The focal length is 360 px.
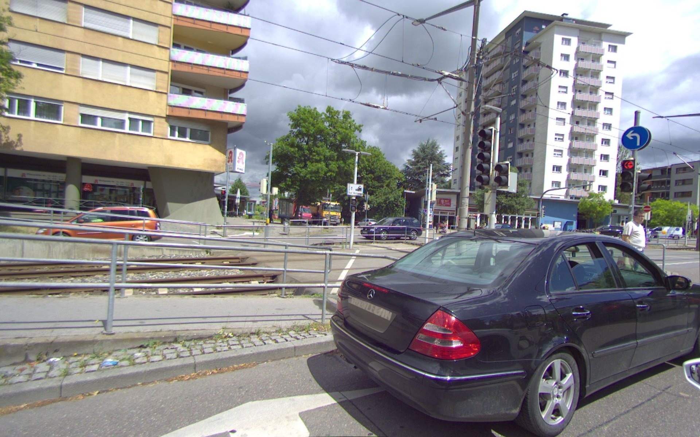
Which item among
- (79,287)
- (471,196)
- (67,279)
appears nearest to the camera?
(79,287)

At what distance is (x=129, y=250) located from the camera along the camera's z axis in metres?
11.7

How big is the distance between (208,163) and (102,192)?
316 inches

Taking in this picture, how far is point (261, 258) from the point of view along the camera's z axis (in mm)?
11127

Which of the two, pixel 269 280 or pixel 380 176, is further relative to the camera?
pixel 380 176

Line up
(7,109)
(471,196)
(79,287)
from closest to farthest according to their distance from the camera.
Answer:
(79,287), (7,109), (471,196)

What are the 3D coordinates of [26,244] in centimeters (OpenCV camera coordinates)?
(-950, 67, 1047)

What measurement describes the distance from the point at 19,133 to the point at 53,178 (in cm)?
465

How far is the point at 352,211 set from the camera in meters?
69.1

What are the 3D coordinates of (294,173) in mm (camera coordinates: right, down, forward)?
(-5037, -3927, 30775)

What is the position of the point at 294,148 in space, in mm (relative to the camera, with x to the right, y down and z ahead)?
(-4866, -5886, 30060)

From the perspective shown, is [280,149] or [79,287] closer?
[79,287]

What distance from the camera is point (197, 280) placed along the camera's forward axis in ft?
26.8

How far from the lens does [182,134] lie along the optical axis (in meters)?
23.6

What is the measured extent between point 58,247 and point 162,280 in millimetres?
5625

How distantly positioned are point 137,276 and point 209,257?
3.48 metres

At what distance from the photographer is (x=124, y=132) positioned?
72.1 feet

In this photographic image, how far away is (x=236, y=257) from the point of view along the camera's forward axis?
1208 centimetres

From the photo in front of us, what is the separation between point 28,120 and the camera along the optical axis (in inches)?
785

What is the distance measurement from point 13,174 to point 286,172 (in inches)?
723

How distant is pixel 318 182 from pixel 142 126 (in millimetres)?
13214

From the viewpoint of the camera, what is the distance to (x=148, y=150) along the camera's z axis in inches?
889
